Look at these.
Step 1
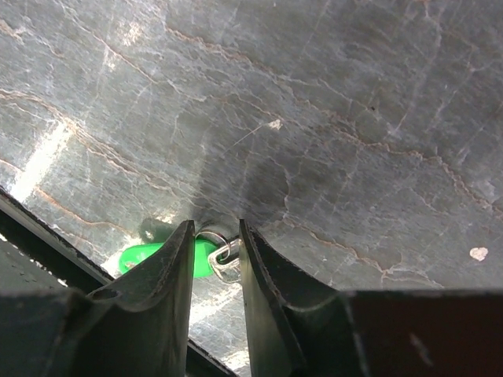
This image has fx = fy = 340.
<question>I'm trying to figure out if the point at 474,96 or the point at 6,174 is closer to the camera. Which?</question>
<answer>The closer one is the point at 474,96.</answer>
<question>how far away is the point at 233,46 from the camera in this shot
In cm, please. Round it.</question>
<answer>Roughly 11 centimetres from the viewpoint.</answer>
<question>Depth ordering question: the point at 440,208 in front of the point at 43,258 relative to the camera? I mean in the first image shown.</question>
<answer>yes</answer>
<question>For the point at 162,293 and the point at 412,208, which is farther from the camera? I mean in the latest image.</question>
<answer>The point at 412,208 is farther.</answer>
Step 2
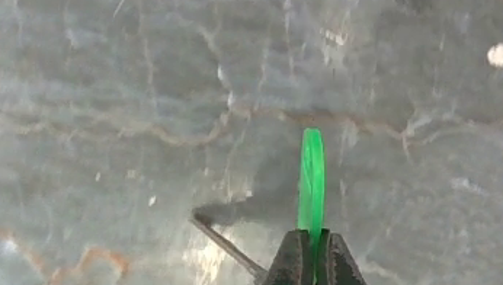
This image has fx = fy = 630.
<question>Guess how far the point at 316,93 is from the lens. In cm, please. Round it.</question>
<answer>18 centimetres, roughly.</answer>
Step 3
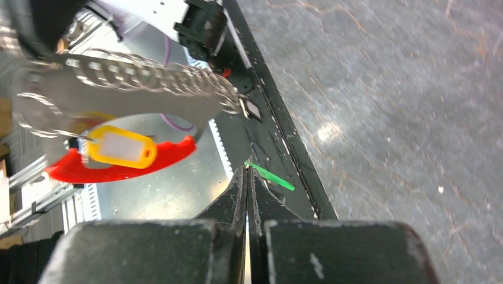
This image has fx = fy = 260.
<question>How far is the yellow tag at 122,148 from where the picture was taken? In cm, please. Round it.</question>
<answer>Depth: 15 centimetres.</answer>
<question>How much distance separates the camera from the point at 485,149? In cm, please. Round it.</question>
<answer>About 35 centimetres from the camera.</answer>
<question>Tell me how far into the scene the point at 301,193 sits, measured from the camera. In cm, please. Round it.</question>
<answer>Around 43 centimetres.</answer>
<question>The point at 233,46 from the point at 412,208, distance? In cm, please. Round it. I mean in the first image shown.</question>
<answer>Around 9 centimetres, point to point.</answer>
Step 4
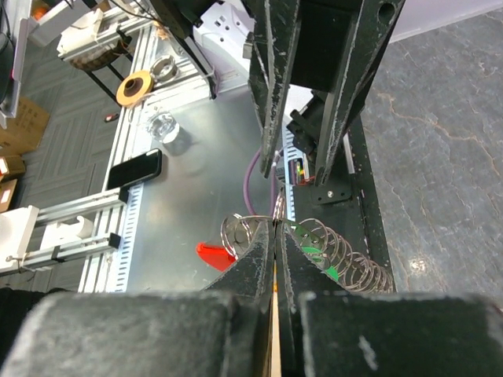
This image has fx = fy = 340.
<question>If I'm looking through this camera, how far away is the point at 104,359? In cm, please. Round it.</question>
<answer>About 3 centimetres.</answer>
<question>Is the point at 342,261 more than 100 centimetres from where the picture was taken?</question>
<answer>no</answer>
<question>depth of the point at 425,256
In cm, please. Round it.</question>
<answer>The depth is 47 centimetres.</answer>
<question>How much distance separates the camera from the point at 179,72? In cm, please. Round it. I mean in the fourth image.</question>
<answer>About 94 centimetres from the camera.</answer>
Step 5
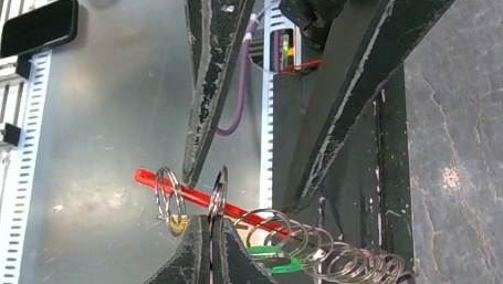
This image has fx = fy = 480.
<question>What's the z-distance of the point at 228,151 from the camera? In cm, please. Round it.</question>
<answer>Roughly 56 centimetres.</answer>
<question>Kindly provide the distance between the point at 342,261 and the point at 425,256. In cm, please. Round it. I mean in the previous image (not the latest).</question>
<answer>approx 12 centimetres</answer>
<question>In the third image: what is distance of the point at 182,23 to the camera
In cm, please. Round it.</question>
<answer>41 centimetres or so.</answer>
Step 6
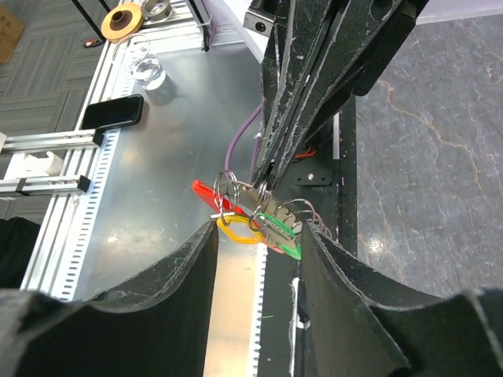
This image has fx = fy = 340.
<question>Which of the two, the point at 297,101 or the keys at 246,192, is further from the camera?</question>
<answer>It would be the keys at 246,192.</answer>
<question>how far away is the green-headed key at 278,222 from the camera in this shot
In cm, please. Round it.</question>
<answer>Somewhere near 16 centimetres.</answer>
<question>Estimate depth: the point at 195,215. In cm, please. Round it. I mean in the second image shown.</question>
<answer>Maybe 19 centimetres.</answer>
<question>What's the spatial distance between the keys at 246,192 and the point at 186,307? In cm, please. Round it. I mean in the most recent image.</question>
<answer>8 centimetres</answer>
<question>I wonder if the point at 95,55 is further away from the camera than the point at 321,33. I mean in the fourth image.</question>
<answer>yes</answer>
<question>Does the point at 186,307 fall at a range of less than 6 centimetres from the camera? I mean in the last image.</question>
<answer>no</answer>
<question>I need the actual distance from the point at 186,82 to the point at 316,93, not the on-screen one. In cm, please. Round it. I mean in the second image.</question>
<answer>Just about 4 centimetres.</answer>
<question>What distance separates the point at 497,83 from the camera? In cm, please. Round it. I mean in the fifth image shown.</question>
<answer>Roughly 49 centimetres.</answer>
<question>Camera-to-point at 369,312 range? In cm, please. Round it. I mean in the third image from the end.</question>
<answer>The camera is 3 centimetres from the point at 369,312.</answer>
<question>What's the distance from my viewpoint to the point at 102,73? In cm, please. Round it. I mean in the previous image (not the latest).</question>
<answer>Roughly 67 centimetres from the viewpoint.</answer>
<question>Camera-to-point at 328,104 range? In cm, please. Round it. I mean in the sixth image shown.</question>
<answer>About 17 centimetres from the camera.</answer>
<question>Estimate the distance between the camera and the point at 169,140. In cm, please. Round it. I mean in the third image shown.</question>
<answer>56 centimetres from the camera.</answer>
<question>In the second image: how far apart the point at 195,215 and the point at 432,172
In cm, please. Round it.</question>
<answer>7 centimetres or so.</answer>
